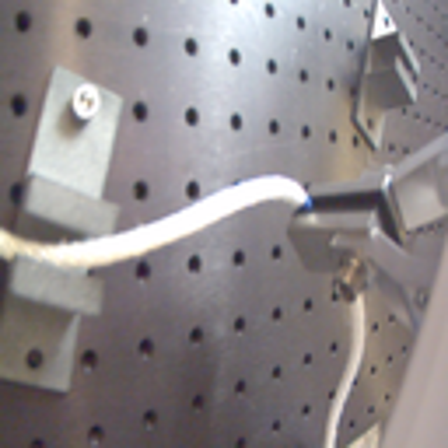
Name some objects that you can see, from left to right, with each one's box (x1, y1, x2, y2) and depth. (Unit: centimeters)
- gray metal bracket: [0, 66, 122, 392]; 12.1 cm
- silver screw: [74, 84, 102, 122]; 12.7 cm
- gray metal bracket: [354, 0, 420, 150]; 21.9 cm

